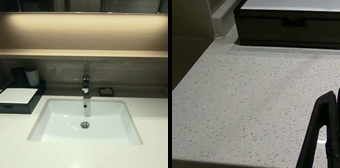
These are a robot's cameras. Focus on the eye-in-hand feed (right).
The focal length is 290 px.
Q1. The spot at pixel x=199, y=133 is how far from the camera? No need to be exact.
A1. 40 cm

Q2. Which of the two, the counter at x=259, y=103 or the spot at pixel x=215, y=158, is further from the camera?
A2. the counter at x=259, y=103

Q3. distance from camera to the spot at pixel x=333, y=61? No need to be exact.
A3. 50 cm

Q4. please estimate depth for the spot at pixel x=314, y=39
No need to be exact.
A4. 53 cm

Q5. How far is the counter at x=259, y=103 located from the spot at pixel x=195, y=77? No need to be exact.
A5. 14 cm

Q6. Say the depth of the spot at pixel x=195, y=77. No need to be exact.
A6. 51 cm

